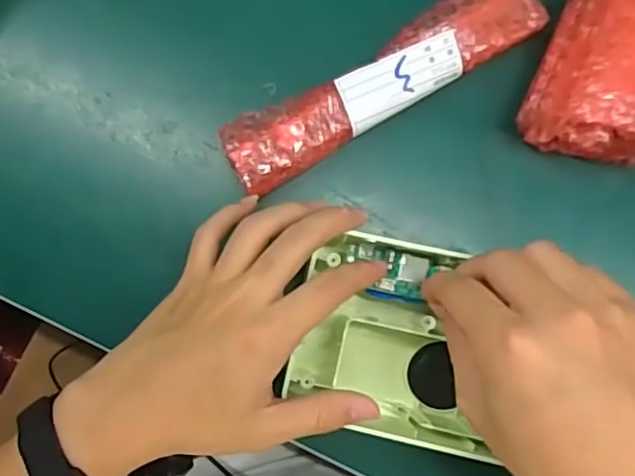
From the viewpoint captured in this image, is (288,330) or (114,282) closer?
(288,330)

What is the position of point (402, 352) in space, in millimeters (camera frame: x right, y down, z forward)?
(48, 71, 388)

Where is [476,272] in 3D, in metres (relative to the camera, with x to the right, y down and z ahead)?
(0.074, 0.018, 0.321)

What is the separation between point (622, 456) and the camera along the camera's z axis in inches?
10.58

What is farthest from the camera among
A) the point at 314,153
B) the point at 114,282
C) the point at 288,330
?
the point at 114,282

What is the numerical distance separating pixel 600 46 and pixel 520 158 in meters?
0.07

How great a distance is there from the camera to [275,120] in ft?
1.21

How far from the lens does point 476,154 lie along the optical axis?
39.7 cm

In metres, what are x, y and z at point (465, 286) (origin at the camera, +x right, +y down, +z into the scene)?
(0.065, 0.024, 0.304)

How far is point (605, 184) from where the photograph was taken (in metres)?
0.40

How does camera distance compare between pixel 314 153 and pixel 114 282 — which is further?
pixel 114 282

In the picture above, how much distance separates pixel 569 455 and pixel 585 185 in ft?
0.61

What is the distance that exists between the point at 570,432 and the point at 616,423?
18 mm

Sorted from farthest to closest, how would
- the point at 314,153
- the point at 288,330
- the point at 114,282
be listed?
1. the point at 114,282
2. the point at 314,153
3. the point at 288,330

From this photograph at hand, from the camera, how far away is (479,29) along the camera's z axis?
377mm

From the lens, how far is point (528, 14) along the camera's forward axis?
0.38m

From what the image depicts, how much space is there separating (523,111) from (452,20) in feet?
0.21

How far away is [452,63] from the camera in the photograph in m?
0.38

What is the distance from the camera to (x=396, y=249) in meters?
0.35

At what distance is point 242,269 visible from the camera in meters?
0.31

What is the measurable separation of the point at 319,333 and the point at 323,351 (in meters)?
0.01

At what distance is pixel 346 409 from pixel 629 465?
11.9 cm
